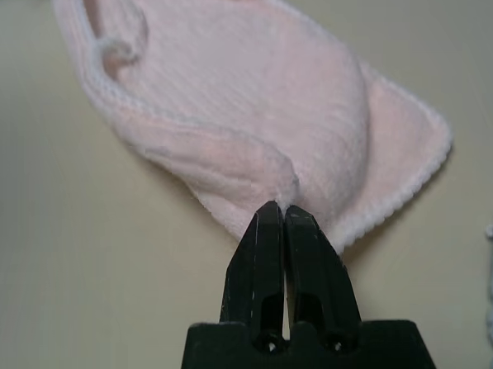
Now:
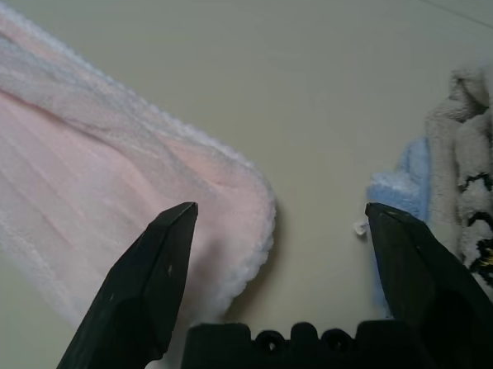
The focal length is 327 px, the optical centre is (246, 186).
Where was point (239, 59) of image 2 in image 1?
[405, 64]
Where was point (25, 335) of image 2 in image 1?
[211, 233]
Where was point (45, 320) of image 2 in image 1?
[224, 228]
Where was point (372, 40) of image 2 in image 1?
out of view
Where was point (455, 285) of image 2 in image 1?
on the gripper
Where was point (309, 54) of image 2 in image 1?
[479, 68]
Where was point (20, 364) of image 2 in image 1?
[206, 250]
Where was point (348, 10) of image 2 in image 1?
out of view
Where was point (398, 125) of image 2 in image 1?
out of view
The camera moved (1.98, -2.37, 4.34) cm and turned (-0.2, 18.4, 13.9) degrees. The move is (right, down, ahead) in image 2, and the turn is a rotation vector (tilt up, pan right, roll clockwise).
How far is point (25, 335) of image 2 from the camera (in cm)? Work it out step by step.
Match in image 1: (211, 233)
Lens distortion: small
Corrected for the turn = (211, 233) rotated by (0.2, -18.4, -13.9) degrees = (112, 257)
Shift in x = 112 - 25 = 87 px
Pixels from centre = 112 - 246 = -134 px
Depth = (focal length · move right - pixels from centre · move ahead) / shift = (327 · 1.98 - (-134) · 4.34) / 87 = (647.46 - (-581.56)) / 87 = 1229.02 / 87 = 14.1 cm
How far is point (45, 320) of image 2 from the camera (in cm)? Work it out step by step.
Match in image 1: (224, 228)
Lens distortion: small
Corrected for the turn = (224, 228) rotated by (0.2, -18.4, -13.9) degrees = (125, 248)
Shift in x = 125 - 45 = 80 px
Pixels from centre = 125 - 246 = -121 px
Depth = (focal length · move right - pixels from centre · move ahead) / shift = (327 · 1.98 - (-121) · 4.34) / 80 = (647.46 - (-525.14)) / 80 = 1172.6 / 80 = 14.7 cm
